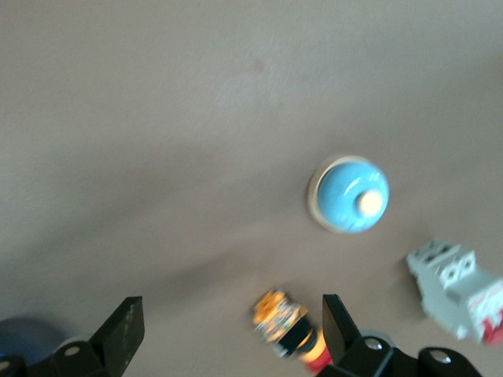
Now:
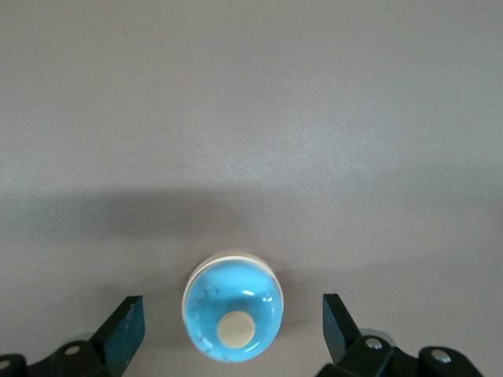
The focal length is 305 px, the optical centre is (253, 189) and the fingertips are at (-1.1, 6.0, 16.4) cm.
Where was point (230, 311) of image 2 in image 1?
[362, 193]
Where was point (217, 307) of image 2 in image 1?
[351, 195]
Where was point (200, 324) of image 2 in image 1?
[344, 210]
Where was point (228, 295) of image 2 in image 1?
[356, 185]
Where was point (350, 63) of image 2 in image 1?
out of view
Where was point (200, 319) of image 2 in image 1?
[343, 207]
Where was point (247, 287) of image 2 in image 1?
[364, 177]
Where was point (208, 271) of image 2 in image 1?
[329, 176]
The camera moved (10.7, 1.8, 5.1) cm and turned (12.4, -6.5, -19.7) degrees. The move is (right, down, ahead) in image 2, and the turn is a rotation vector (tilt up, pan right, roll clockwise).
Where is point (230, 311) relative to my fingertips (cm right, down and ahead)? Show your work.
Match in image 1: (362, 193)
Lens distortion: small
Without the rotation = (362, 193) rotated by (-12.4, 6.5, 19.7) degrees = (387, 308)
Disparity in x = 387 - 230 = 157 px
Pixels from centre = 387 - 253 = 134 px
Depth = (focal length * move right - pixels from centre * move ahead) / disparity = (305 * 10.7 - 134 * 5.1) / 157 = (3263.5 - 683.4) / 157 = 2580.1 / 157 = 16.4 cm
Right of the camera = (x - centre x) * depth / focal length = (230 - 253) * 16.4 / 305 = -1.2 cm
Down from the camera = (y - centre y) * depth / focal length = (311 - 189) * 16.4 / 305 = 6.6 cm
From the fingertips = (right, down, depth) - fingertips = (-1.2, 6.6, 16.4) - (-1.1, 6.0, 16.4) = (-0.1, 0.6, 0.0) cm
If I closed now, would that point be between the fingertips? yes
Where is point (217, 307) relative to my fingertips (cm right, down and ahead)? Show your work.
Match in image 1: (351, 195)
Lens distortion: small
Without the rotation = (351, 195) rotated by (-12.4, 6.5, 19.7) degrees = (375, 305)
Disparity in x = 375 - 217 = 158 px
Pixels from centre = 375 - 253 = 122 px
Depth = (focal length * move right - pixels from centre * move ahead) / disparity = (305 * 10.7 - 122 * 5.1) / 158 = (3263.5 - 622.2) / 158 = 2641.3 / 158 = 16.7 cm
Right of the camera = (x - centre x) * depth / focal length = (217 - 253) * 16.7 / 305 = -2.0 cm
Down from the camera = (y - centre y) * depth / focal length = (307 - 189) * 16.7 / 305 = 6.5 cm
From the fingertips = (right, down, depth) - fingertips = (-2.0, 6.5, 16.7) - (-1.1, 6.0, 16.4) = (-0.9, 0.5, 0.3) cm
If I closed now, would that point be between the fingertips? yes
